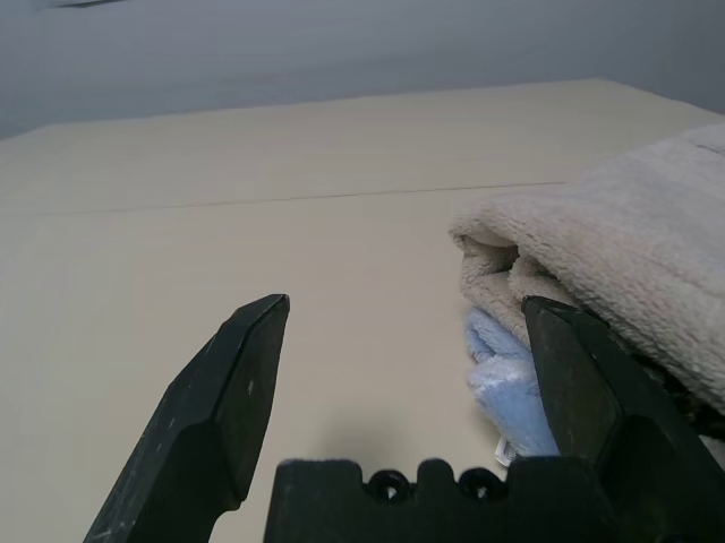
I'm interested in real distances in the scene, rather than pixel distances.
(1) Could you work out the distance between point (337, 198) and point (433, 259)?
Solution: 14.2 centimetres
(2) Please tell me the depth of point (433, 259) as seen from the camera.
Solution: 28.0 centimetres
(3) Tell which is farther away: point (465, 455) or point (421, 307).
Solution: Point (421, 307)
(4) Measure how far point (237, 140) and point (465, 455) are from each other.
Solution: 57.7 centimetres
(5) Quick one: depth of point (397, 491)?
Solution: 6.6 centimetres
